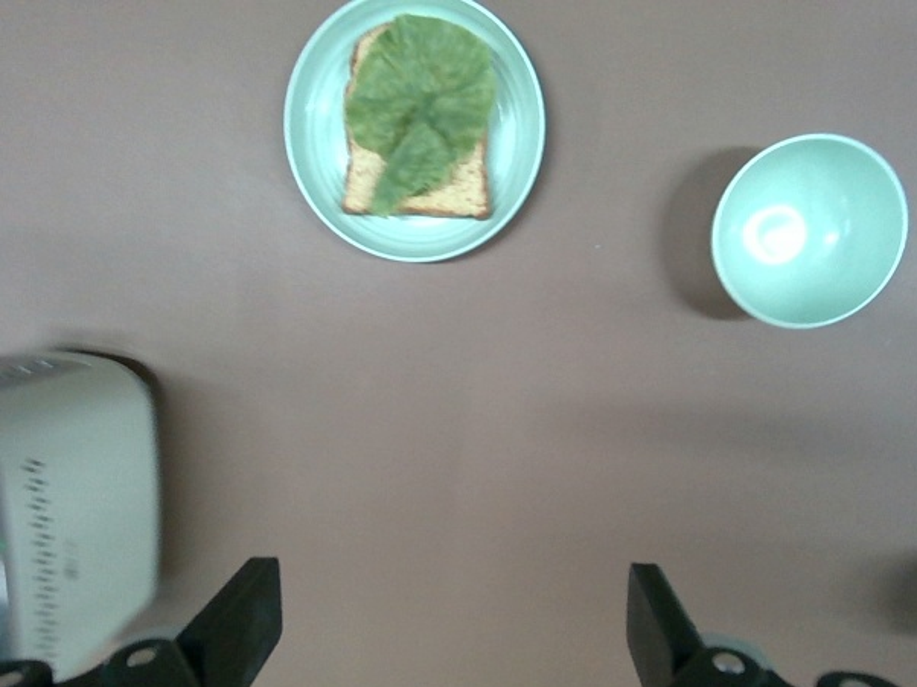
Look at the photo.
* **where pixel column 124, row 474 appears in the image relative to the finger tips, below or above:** above
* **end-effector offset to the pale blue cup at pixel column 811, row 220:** right: 257 millimetres, up: 154 millimetres and forward: 306 millimetres
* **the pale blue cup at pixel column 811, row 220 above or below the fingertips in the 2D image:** above
